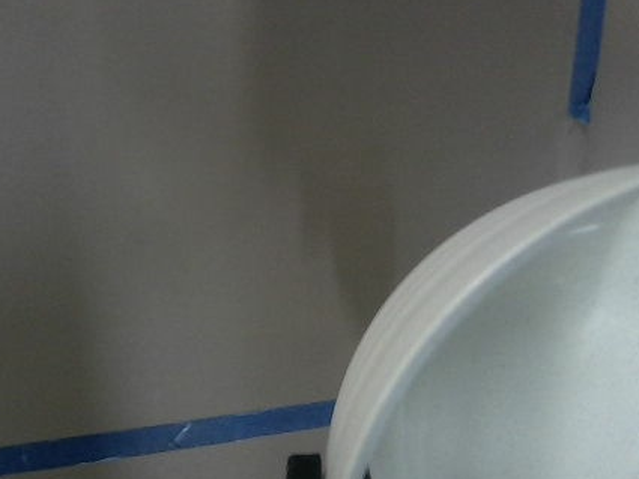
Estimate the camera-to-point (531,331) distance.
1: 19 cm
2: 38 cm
1
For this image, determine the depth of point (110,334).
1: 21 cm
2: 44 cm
1
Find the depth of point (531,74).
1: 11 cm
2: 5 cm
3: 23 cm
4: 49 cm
3
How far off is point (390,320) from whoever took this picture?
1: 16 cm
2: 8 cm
1
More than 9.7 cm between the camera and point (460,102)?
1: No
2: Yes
2
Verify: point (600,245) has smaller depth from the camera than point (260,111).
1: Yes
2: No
1
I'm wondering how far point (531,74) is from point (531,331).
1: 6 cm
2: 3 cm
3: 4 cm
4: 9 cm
4
